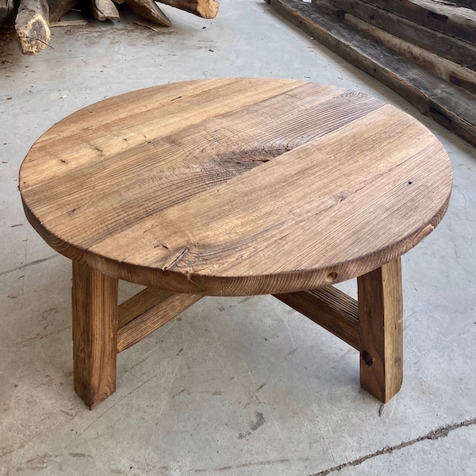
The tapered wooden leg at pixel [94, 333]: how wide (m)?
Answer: roughly 0.08 metres
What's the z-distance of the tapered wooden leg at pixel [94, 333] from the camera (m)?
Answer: Depth: 1.48 metres.
